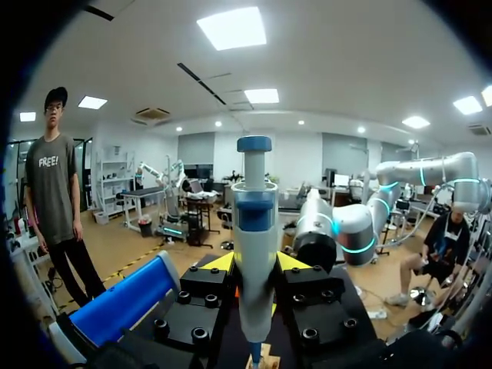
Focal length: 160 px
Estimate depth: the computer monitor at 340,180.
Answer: 4.740 m.
